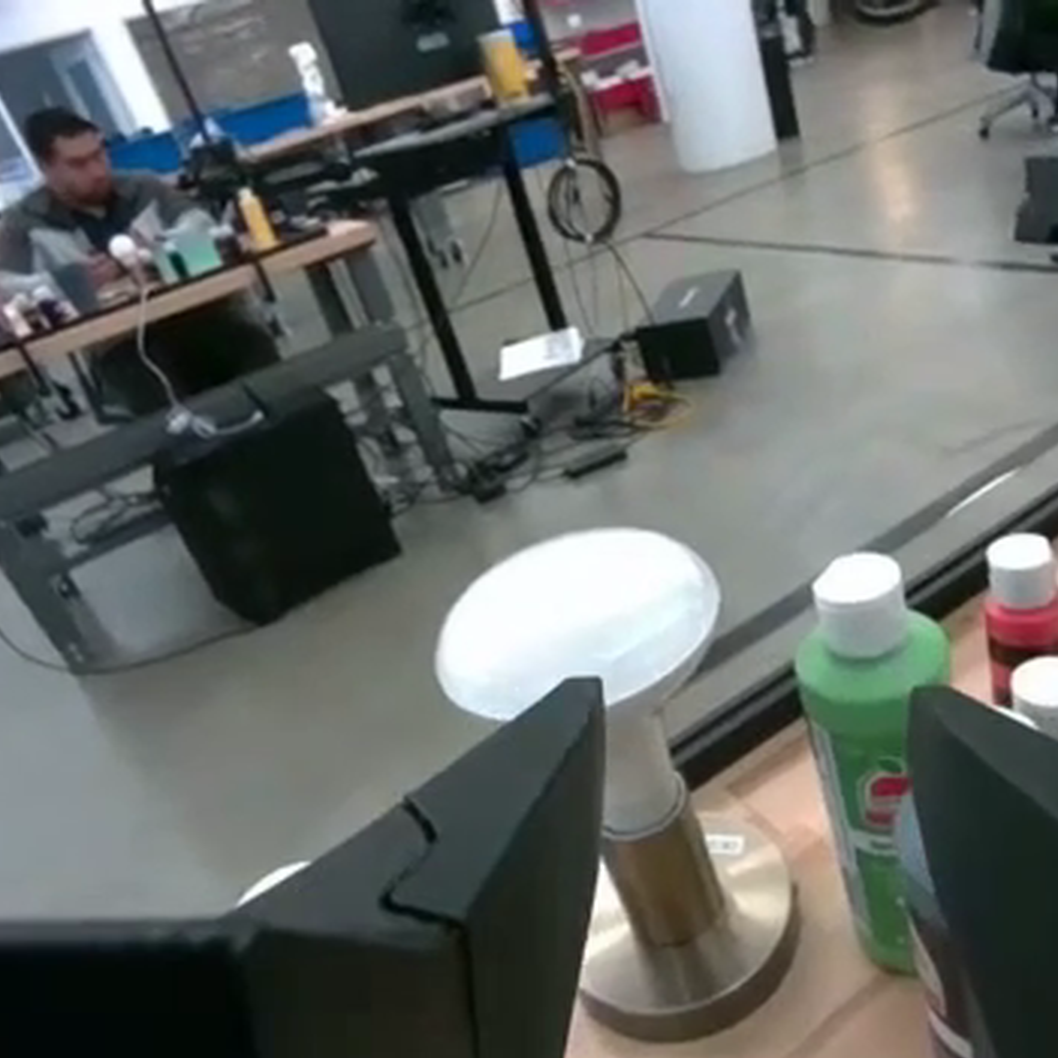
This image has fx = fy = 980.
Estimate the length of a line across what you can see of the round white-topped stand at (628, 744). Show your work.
True span ≈ 18.8 cm
Edge pixels: (540, 546), (748, 1011)
Span in the image = √((748 - 540)² + (1011 - 546)²) = 509 px
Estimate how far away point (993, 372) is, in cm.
283.5
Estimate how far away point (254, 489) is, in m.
2.456
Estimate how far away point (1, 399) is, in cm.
249.8
